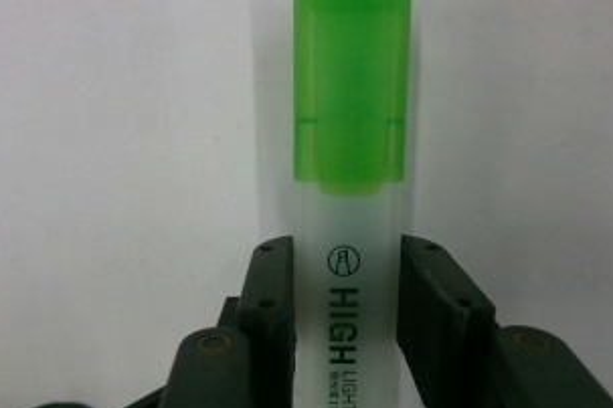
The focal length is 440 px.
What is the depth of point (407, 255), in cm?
9.0
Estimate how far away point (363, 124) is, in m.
0.079
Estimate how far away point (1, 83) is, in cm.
11.7
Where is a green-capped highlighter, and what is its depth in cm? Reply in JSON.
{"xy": [353, 33], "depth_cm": 7.6}
